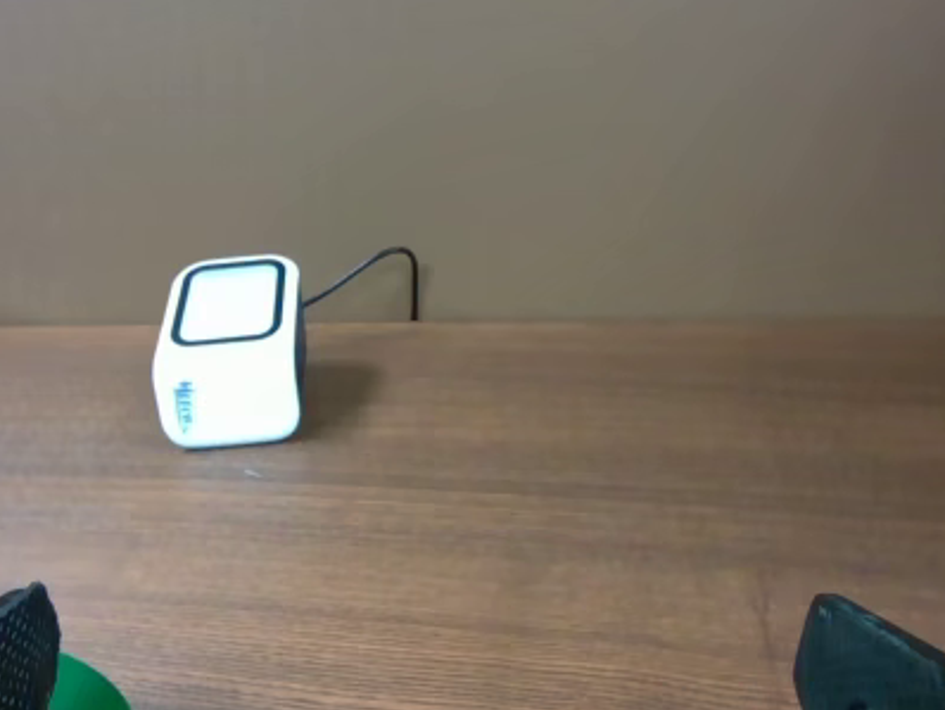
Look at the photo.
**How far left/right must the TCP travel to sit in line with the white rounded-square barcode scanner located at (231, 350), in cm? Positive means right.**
-12.5

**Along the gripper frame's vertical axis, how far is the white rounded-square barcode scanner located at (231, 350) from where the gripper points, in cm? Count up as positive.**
-13.1

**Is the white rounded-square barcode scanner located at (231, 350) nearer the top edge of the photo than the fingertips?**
yes

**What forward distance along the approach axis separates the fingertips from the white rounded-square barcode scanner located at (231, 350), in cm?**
36.5

